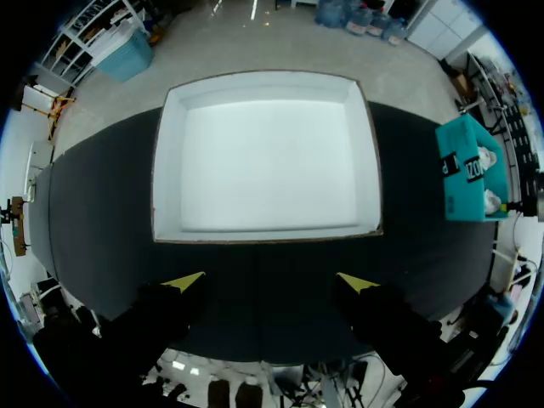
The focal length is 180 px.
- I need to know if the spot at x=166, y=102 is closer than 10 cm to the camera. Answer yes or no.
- no
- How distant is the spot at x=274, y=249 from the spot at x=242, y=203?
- 110 mm
